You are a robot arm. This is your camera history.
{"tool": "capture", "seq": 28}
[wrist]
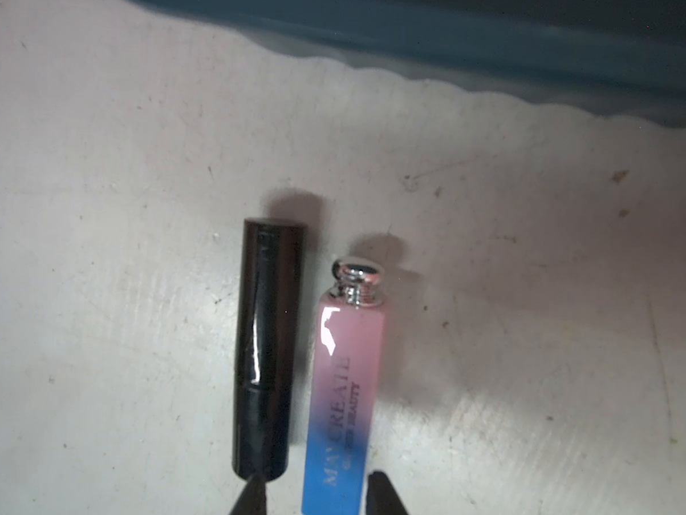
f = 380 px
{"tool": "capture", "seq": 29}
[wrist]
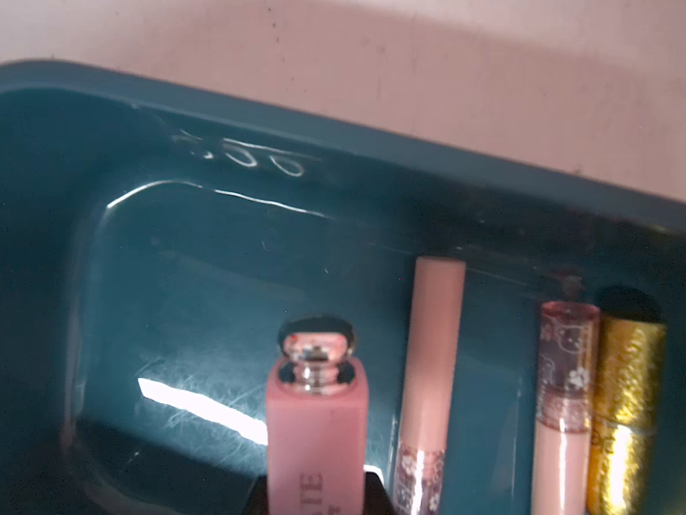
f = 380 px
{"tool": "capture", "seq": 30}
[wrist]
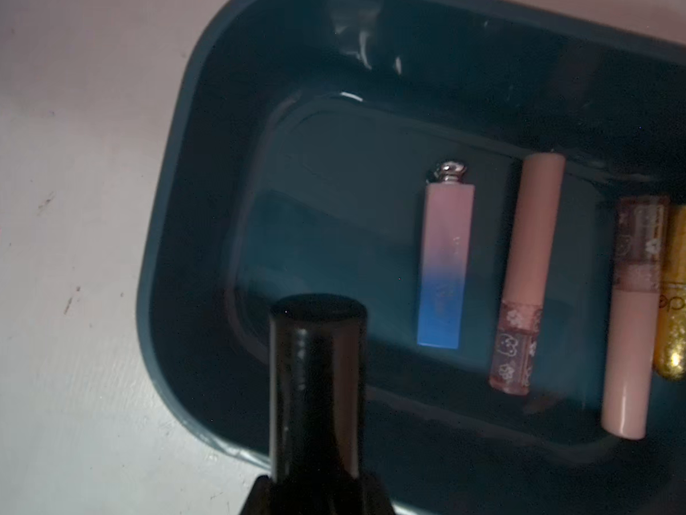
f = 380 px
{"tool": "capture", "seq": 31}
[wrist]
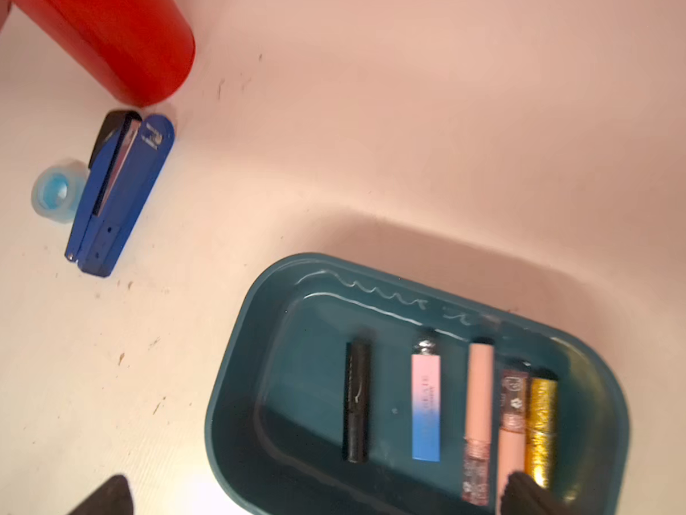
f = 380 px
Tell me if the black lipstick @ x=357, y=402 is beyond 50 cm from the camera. No
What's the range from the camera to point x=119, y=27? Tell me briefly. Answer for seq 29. Around 14.4 cm.
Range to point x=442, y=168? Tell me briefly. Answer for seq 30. Approximately 19.5 cm.
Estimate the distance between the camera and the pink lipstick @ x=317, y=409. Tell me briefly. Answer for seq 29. Estimated at 6.9 cm.
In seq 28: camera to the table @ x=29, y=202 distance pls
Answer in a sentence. I'd estimate 15.1 cm.
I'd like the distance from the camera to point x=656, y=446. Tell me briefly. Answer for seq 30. Close to 18.3 cm.
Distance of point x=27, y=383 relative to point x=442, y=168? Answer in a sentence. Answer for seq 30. The distance is about 25.8 cm.
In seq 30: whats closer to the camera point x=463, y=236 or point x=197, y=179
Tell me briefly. Looks like point x=197, y=179.
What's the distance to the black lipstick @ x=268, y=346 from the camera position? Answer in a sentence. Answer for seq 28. That's 12.0 cm.
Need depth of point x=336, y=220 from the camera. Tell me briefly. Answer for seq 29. Looks like 14.8 cm.
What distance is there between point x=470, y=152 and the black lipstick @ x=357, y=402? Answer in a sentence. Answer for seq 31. It's about 22.1 cm.
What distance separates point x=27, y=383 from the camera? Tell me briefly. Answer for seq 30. Around 21.2 cm.
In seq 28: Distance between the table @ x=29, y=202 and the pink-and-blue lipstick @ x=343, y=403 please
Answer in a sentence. I get 14.5 cm.
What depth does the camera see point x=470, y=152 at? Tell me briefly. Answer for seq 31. Looks like 34.4 cm.
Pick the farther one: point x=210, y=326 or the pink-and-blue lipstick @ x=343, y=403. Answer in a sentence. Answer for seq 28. The more distant is point x=210, y=326.
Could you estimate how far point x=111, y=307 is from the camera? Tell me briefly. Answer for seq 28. Somewhere near 15.0 cm.
